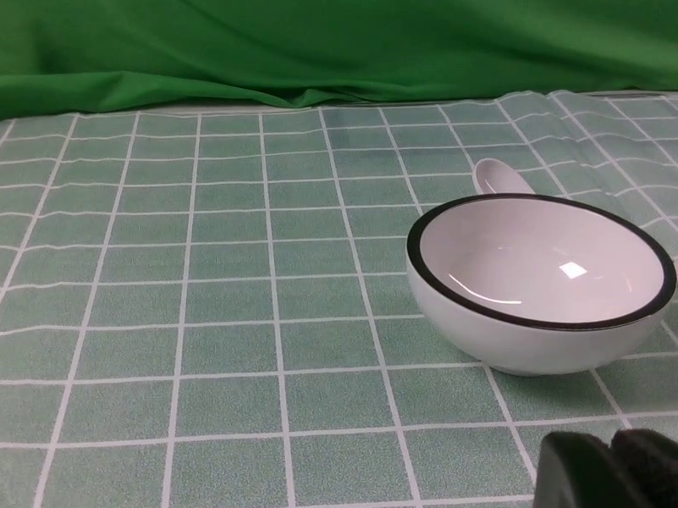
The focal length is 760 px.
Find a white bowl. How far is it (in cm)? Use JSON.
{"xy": [542, 282], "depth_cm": 36.7}
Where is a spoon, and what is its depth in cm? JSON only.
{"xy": [498, 178], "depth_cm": 46.7}
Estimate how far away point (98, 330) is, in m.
0.38
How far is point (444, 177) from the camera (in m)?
0.52
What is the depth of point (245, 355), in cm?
36.1
